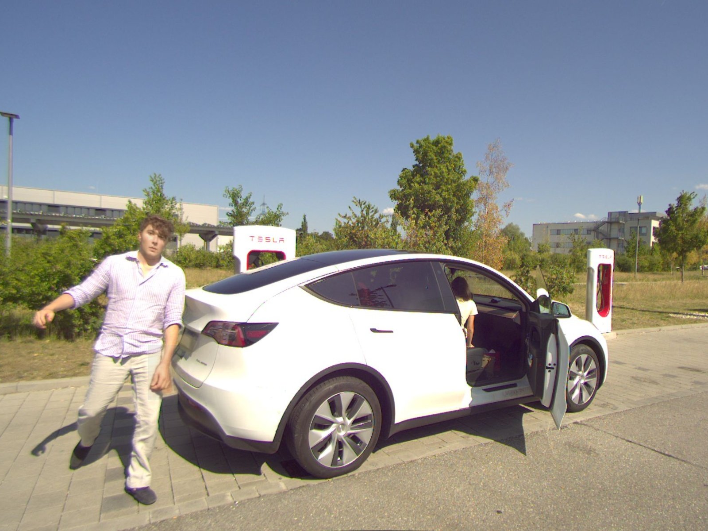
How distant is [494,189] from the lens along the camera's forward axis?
29684 mm

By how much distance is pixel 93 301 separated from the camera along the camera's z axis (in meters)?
3.03

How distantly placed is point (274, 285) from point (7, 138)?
15360 mm

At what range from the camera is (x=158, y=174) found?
86.9ft

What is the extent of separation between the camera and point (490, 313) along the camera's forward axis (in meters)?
4.47

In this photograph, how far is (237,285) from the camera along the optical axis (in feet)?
10.2

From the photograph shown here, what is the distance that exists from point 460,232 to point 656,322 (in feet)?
20.3

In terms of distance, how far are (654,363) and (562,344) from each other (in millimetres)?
3525

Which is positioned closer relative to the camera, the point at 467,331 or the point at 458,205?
the point at 467,331

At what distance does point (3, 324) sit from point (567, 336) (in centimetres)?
789

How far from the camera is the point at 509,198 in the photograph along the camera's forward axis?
28729mm

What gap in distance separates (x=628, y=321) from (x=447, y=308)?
8782 mm

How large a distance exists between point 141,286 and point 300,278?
1068mm

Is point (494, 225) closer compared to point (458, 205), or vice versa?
point (458, 205)

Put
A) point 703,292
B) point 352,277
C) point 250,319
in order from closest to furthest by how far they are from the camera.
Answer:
1. point 250,319
2. point 352,277
3. point 703,292

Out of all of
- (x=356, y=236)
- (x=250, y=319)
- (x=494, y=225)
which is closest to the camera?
(x=250, y=319)

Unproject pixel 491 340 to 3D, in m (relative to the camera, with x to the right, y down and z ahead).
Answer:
(1.57, 0.82, 4.86)

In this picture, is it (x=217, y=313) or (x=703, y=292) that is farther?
(x=703, y=292)

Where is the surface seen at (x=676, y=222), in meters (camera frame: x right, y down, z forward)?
(19.56, -2.51, 25.22)

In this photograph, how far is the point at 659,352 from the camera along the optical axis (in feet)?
24.3

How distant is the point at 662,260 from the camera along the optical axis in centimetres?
5099

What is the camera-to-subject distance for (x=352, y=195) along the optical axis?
33.0 m

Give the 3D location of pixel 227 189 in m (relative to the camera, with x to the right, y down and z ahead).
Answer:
(-2.10, -1.22, 7.42)
